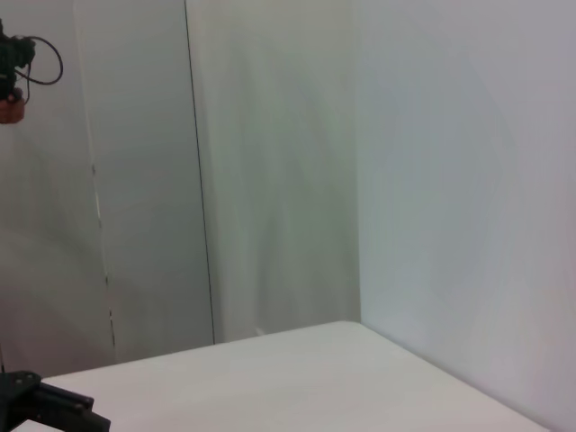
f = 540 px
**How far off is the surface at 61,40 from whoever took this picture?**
1.65m.

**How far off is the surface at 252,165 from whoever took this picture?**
1.30m.

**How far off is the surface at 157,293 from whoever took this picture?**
1.85m.

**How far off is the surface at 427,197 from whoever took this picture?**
0.65m.

